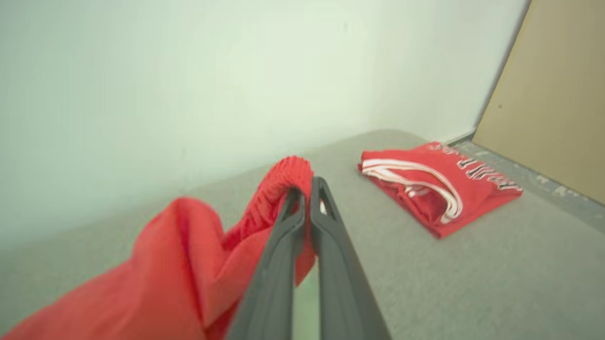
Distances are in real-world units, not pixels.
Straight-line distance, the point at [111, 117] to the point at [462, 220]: 560 mm.
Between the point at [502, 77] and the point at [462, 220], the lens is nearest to the point at [462, 220].
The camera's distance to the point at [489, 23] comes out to 813 mm.
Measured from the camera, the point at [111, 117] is 390 mm away.
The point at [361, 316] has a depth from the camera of 52 mm.
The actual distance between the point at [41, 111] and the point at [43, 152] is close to 68 mm.
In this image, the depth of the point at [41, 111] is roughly 338 mm.
